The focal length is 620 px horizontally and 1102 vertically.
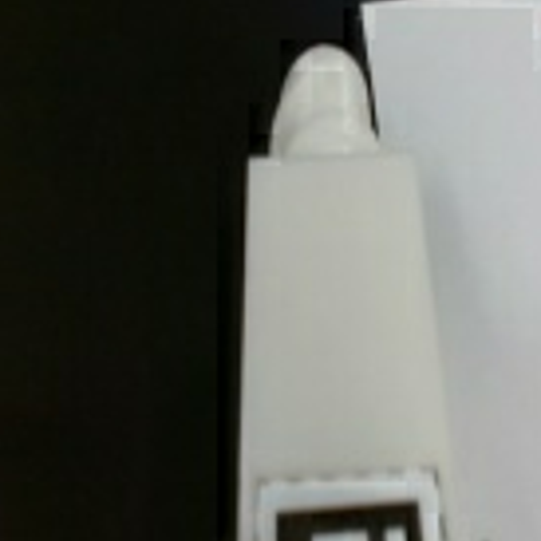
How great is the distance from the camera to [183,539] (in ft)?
0.391

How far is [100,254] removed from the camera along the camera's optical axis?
150 mm

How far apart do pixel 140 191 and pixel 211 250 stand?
22 mm

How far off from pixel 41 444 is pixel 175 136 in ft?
0.186

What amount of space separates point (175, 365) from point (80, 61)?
0.070 meters

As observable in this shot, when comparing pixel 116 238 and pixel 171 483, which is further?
pixel 116 238

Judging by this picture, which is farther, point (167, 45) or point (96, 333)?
point (167, 45)

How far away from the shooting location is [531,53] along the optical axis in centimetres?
17.0

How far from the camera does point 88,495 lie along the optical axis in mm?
124

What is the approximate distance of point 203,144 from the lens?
0.163 metres

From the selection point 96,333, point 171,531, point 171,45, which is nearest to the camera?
point 171,531

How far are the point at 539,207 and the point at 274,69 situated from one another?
0.073 m

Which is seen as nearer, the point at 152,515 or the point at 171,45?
the point at 152,515

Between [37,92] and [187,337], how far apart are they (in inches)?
2.66

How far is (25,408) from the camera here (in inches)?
5.26

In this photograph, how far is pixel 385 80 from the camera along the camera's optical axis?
0.554 ft

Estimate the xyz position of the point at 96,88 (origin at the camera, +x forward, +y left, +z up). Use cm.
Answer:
(17.4, 4.7, 2.8)

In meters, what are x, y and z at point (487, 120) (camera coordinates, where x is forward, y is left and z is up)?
(0.160, -0.057, 0.022)

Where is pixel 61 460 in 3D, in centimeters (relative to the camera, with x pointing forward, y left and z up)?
(12.8, 4.2, -2.1)

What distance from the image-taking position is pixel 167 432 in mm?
129

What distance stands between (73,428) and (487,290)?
91 millimetres

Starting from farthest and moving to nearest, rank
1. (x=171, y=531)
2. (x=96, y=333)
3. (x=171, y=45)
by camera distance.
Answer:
(x=171, y=45), (x=96, y=333), (x=171, y=531)

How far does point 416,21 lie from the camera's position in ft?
0.586
